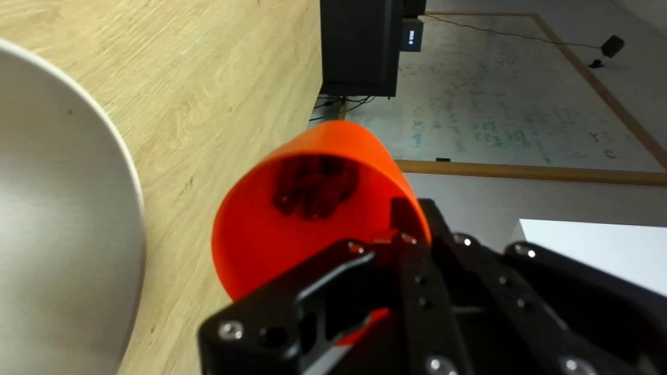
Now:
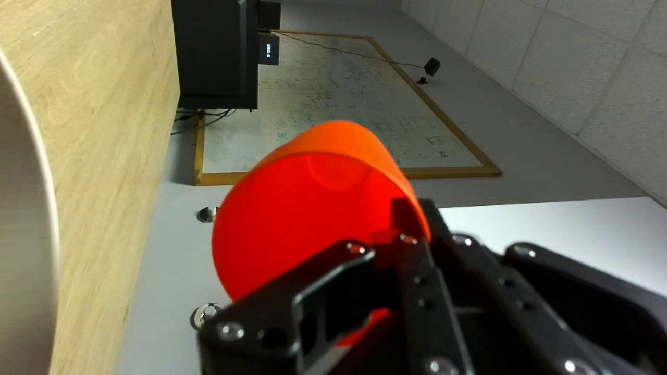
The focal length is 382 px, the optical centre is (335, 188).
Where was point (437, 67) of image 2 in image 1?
[619, 47]
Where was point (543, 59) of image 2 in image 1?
out of view
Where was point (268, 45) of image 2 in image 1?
[411, 31]
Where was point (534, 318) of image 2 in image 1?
on the gripper
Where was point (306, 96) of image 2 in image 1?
[450, 82]
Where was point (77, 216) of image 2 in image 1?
[208, 199]
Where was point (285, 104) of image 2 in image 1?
[425, 91]
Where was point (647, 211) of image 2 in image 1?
out of view
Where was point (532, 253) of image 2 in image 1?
on the gripper
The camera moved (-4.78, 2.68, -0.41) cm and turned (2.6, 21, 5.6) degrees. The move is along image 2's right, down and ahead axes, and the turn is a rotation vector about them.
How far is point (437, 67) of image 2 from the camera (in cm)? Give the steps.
In image 1: (619, 47)
Lens distortion: small
Without the rotation = (619, 47) rotated by (-2.6, -21, -5.6) degrees = (429, 71)
Parallax in x = 429 − 437 = -8 px, too small to triangulate
Depth ≈ 230.5 cm
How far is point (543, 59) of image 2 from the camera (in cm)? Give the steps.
In image 1: out of view, so can't triangulate
Depth ≈ 178.8 cm
